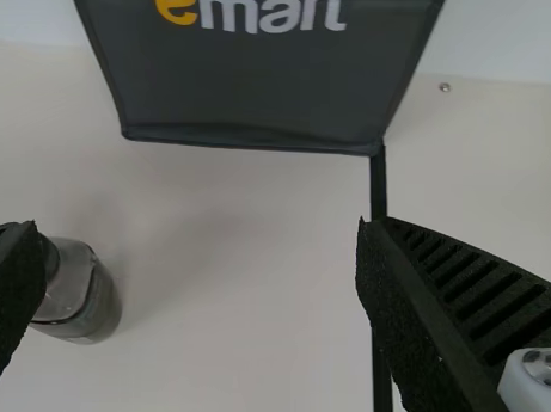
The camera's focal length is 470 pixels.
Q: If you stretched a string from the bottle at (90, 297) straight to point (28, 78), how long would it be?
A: about 14.4 inches
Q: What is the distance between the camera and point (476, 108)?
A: about 23.2 inches
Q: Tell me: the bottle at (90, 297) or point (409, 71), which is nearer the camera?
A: the bottle at (90, 297)
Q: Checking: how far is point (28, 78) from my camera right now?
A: about 22.3 inches
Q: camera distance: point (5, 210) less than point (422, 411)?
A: no
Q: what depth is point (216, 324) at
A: about 17.7 inches
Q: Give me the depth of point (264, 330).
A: about 17.7 inches
